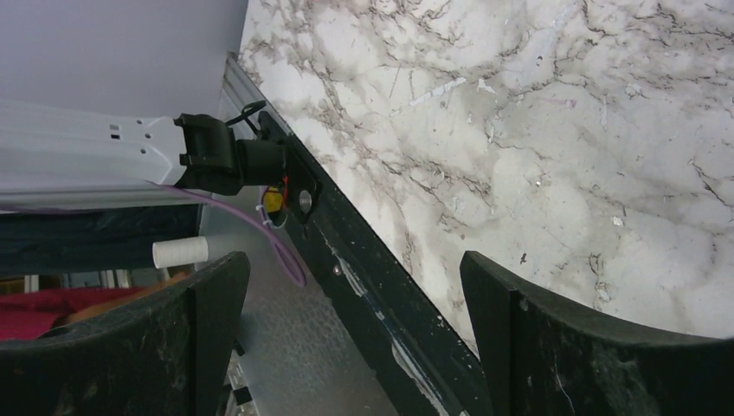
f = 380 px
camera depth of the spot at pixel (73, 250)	77.0 cm.
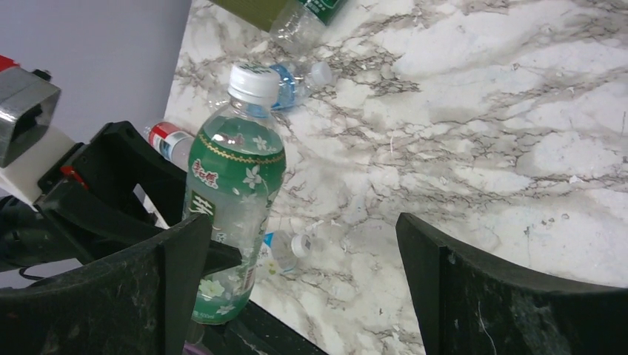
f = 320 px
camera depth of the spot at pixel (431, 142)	39.1 cm.
